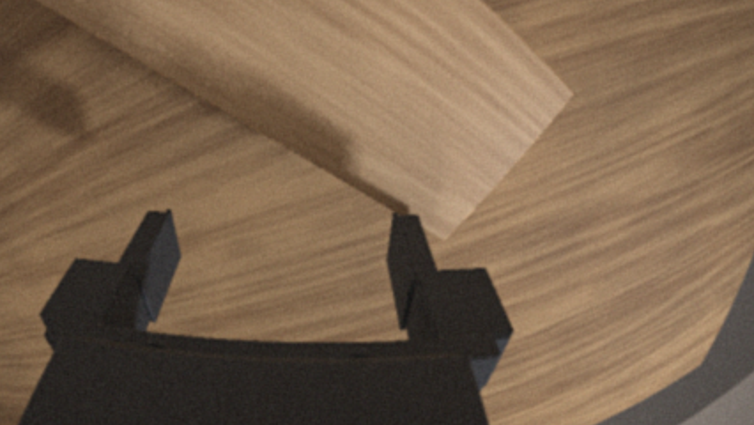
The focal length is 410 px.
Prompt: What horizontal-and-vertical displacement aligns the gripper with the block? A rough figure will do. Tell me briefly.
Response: Move the gripper 0 inches right and 2 inches up.

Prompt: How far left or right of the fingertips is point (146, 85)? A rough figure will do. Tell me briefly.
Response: 2 inches left or so.

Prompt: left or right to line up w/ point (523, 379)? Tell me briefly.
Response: Right, as far as I can tell.

